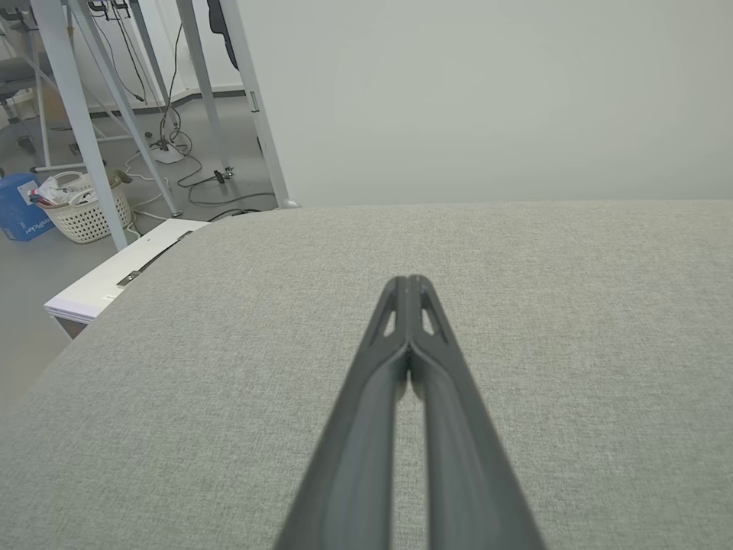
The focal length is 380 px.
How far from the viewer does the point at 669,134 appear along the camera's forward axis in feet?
1.78

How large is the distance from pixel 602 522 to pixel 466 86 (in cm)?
58.3

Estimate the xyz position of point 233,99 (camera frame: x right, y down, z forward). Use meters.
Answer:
(-1.018, -1.347, 2.859)

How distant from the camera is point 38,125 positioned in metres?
2.25

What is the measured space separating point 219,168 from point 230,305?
1566 mm

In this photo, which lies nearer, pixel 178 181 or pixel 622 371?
pixel 622 371

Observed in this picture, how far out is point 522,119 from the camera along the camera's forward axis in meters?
0.58

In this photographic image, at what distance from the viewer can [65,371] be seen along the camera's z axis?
327mm

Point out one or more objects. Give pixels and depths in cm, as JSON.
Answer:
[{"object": "white case", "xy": [111, 277], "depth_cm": 78.6}, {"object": "blue box", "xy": [16, 215], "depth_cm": 137.3}, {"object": "white laundry basket", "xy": [85, 218], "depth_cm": 128.7}]

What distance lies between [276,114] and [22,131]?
2.59 m

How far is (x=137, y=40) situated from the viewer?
87.87 inches

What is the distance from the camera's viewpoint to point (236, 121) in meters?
2.32

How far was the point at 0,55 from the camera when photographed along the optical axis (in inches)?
84.51

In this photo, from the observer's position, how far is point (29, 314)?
1100 millimetres

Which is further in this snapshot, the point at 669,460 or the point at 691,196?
the point at 691,196

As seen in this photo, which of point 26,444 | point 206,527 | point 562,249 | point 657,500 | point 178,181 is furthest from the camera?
point 178,181

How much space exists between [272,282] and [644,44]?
601mm

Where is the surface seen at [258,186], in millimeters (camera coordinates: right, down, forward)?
(-432, -357, 1514)
